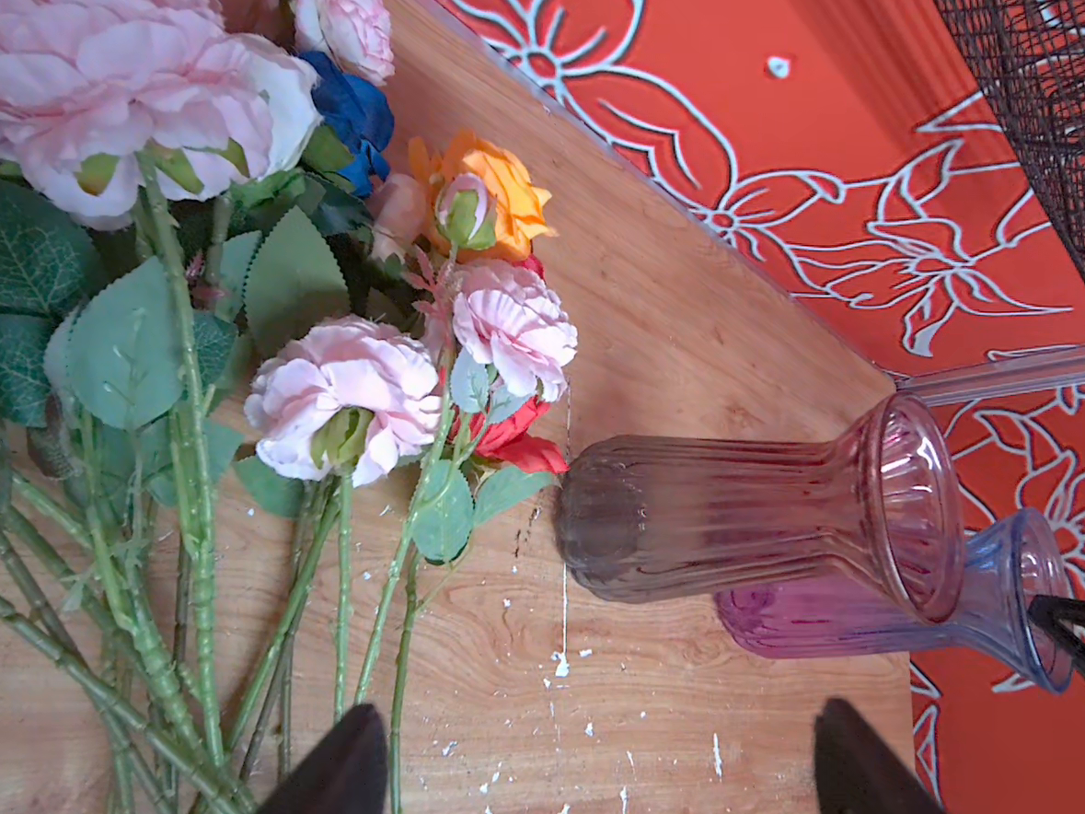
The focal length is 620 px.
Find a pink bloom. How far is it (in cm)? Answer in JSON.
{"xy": [357, 363], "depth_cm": 25.1}
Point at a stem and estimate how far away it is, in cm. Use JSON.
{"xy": [186, 424], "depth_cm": 22.9}
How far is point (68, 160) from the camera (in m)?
0.169
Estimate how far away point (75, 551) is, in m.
0.240
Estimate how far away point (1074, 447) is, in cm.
75.3
